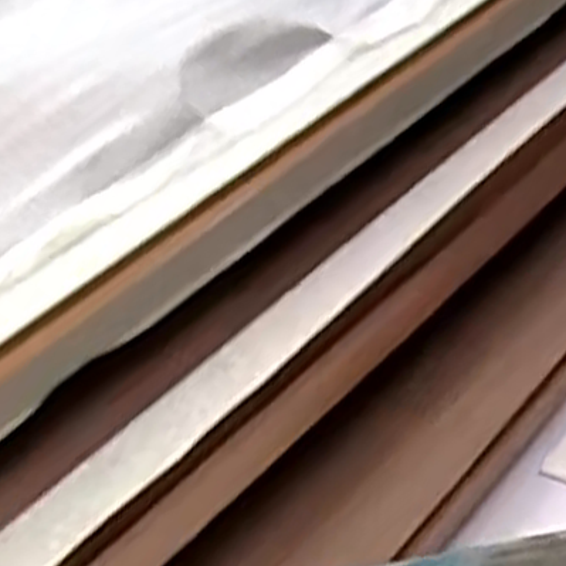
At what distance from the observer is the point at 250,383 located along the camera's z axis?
0.617 m

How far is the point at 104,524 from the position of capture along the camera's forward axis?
56.5 centimetres

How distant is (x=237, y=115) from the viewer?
63.4cm

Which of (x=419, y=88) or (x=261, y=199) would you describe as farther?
(x=419, y=88)

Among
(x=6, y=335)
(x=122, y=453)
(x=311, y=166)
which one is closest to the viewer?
(x=6, y=335)

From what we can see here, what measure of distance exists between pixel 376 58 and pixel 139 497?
1.005 ft

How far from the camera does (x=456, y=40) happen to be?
2.382 feet

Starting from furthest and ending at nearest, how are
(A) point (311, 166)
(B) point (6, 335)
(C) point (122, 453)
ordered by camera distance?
(A) point (311, 166) > (C) point (122, 453) > (B) point (6, 335)

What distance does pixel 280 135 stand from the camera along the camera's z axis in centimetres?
64.8

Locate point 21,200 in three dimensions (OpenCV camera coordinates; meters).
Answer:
(-0.140, -0.044, 0.581)

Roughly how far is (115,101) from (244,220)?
0.332 feet

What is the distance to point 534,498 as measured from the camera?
770 millimetres

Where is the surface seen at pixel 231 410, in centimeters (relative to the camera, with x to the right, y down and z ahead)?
(-2.8, 6.9, 60.9)

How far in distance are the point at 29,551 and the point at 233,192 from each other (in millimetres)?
220

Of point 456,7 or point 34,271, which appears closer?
point 34,271

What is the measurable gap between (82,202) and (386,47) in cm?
23.3

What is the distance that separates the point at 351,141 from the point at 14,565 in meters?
0.311

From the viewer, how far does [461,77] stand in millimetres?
741

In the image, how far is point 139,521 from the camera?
57.5cm

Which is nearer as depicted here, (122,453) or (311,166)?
(122,453)

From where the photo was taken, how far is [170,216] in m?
0.599

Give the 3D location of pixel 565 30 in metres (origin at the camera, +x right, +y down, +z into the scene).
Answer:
(0.215, -0.192, 0.813)

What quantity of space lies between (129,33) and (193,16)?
4.2cm
